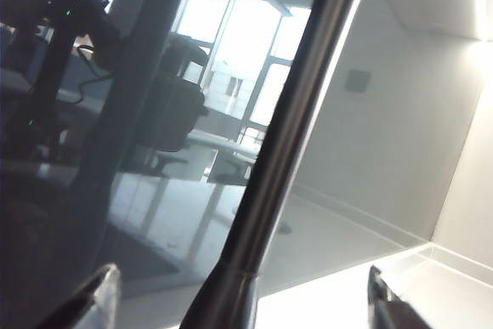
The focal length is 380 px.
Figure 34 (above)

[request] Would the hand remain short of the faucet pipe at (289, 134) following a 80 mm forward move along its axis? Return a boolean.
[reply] True
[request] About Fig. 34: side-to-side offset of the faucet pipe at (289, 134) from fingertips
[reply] 14 mm to the right.
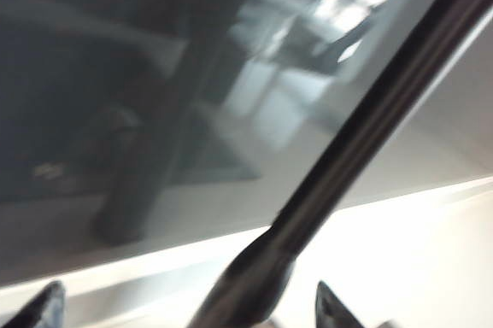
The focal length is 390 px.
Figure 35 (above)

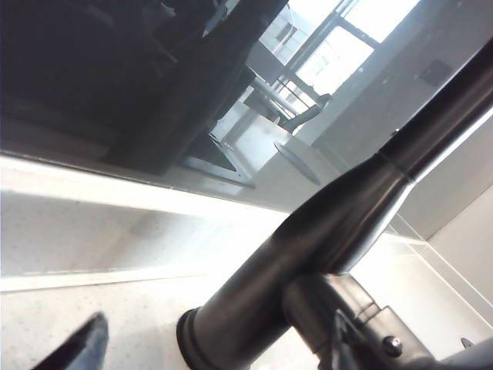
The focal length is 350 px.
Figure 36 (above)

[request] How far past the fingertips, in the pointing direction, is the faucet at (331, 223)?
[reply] About 71 mm.
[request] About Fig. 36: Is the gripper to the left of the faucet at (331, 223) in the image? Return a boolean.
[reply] True
